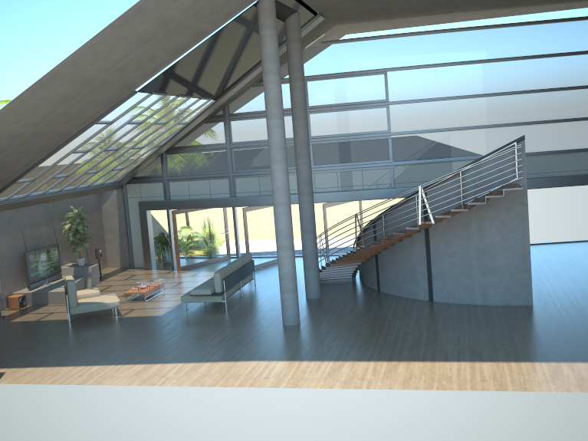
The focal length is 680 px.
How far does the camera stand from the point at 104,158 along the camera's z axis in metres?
18.3

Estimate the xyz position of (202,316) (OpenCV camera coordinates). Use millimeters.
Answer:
(-2144, 2230, 15921)

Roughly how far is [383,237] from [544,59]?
8378mm

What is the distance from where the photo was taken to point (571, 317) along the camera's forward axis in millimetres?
13559

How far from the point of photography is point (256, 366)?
12078 millimetres

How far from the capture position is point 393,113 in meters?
19.8

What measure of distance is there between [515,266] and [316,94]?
8318mm

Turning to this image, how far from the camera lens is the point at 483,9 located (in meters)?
18.9

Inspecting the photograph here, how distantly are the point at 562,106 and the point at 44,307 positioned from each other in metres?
15.4

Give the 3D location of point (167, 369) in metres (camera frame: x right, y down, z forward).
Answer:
(-2.28, 2.67, 12.33)

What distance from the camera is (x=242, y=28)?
48.6ft

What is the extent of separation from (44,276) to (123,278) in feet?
9.04

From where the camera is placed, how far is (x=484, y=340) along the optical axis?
12.6 meters

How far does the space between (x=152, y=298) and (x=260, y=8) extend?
8.37 metres

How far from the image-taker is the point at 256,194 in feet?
69.0

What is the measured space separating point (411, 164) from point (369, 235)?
371cm

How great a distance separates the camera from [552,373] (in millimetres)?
10698

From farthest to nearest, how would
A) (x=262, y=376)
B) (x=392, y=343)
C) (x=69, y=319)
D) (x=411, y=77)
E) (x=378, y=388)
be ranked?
(x=411, y=77)
(x=69, y=319)
(x=392, y=343)
(x=262, y=376)
(x=378, y=388)

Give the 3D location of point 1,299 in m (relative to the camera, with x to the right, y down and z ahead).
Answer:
(-7.80, 2.11, 18.18)

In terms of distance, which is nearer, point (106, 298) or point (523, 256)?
point (523, 256)

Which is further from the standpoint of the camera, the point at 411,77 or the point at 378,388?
the point at 411,77

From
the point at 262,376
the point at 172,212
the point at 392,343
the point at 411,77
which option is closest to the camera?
the point at 262,376

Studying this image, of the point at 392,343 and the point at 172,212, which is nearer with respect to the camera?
the point at 392,343
